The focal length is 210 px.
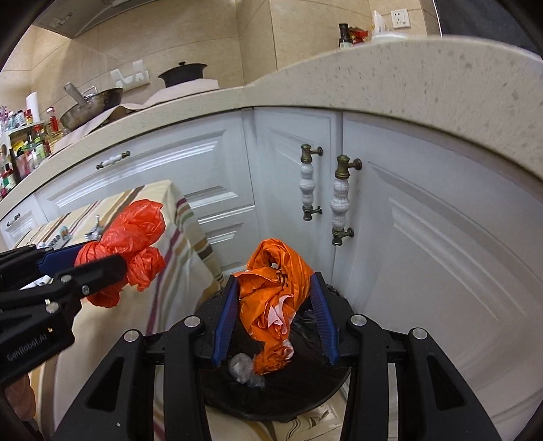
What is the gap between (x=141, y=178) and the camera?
52.8cm

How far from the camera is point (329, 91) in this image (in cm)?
17.7

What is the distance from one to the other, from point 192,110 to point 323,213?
1.409ft

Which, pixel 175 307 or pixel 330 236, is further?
pixel 330 236

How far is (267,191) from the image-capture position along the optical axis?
0.639 m

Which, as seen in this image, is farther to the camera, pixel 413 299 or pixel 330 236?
pixel 330 236

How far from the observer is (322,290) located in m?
0.098

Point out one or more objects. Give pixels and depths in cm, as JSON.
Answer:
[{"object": "bin", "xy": [313, 393], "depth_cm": 22.5}, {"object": "orange plastic bag", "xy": [275, 283], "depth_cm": 10.5}, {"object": "red bag", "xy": [130, 238], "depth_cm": 12.1}]

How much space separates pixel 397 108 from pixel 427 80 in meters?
0.034

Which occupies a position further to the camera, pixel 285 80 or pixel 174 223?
pixel 174 223

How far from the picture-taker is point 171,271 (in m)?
0.275

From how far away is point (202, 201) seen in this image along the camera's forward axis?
64.0 cm

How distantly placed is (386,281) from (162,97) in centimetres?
76.6

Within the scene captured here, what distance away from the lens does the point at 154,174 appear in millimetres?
538

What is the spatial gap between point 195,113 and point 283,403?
655mm

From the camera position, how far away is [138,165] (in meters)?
0.510

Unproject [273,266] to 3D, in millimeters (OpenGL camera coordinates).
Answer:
(1, -26, -119)

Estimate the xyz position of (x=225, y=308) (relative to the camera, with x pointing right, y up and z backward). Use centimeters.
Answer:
(-2.0, -3.9, -8.7)
